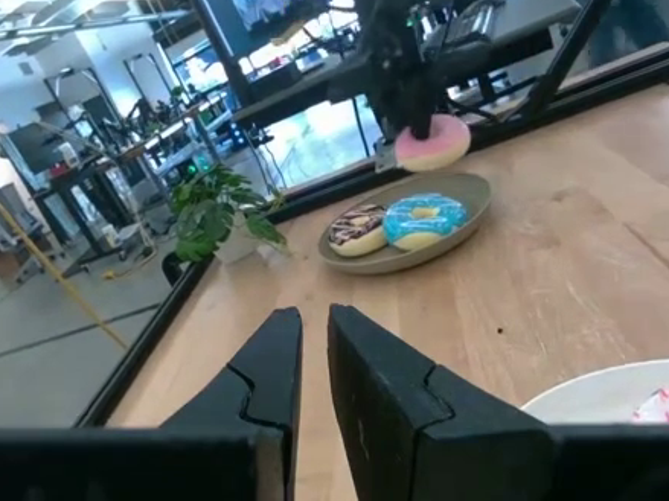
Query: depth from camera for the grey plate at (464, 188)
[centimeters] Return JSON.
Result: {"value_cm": 56.5}
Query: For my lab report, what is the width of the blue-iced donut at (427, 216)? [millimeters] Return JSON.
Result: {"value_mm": 82}
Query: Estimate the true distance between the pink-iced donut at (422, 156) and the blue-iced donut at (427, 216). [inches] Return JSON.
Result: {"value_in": 2.9}
